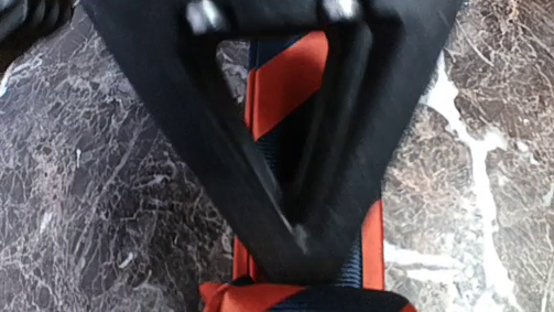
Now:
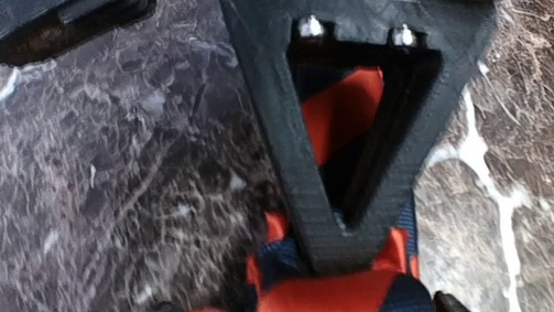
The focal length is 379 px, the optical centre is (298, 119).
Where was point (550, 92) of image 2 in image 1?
[527, 31]
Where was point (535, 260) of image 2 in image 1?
[512, 203]
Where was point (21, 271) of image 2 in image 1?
[22, 252]
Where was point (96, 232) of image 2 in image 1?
[83, 207]
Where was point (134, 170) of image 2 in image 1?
[114, 147]
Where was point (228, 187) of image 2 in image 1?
hidden
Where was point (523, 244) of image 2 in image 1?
[498, 187]
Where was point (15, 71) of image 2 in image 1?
[6, 74]
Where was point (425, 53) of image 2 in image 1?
moved
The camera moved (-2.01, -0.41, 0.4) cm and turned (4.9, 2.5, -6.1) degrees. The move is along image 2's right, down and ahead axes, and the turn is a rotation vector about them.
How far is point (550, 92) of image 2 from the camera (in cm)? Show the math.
In image 1: (527, 31)
Lens distortion: too large to triangulate
Depth ≈ 17.2 cm
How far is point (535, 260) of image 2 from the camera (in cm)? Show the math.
In image 1: (512, 203)
Lens distortion: too large to triangulate
Depth ≈ 11.4 cm
